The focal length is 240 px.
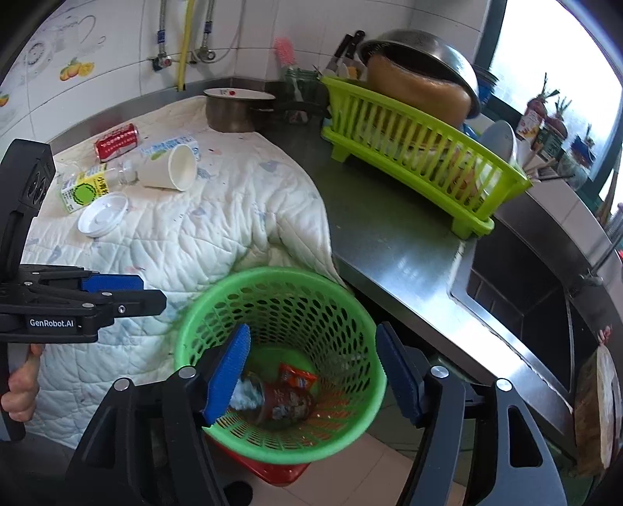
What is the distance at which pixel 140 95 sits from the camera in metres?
0.402

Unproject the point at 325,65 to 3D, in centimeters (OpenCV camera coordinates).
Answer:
(5.1, -68.1, 60.6)

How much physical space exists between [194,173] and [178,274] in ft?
0.617

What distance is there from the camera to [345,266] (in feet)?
1.024

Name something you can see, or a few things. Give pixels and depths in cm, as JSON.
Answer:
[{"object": "green bin", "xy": [195, 335], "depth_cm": 28.2}]

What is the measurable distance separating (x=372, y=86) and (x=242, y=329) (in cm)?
46.1

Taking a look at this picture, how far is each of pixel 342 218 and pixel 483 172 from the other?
0.847ft

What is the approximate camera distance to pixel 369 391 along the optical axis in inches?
10.75

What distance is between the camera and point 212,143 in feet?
1.459

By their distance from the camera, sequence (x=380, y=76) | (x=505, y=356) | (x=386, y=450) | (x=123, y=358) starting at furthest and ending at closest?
(x=386, y=450) → (x=380, y=76) → (x=505, y=356) → (x=123, y=358)

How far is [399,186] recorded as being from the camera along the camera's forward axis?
469 millimetres

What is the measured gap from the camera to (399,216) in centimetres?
39.6

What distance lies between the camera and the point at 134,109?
0.402 m

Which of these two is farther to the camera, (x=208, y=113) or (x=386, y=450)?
(x=386, y=450)

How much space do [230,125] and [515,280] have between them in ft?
2.984

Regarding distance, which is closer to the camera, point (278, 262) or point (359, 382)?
point (359, 382)

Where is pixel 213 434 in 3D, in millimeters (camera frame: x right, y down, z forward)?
(-106, 186, 198)

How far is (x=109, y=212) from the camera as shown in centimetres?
27.5
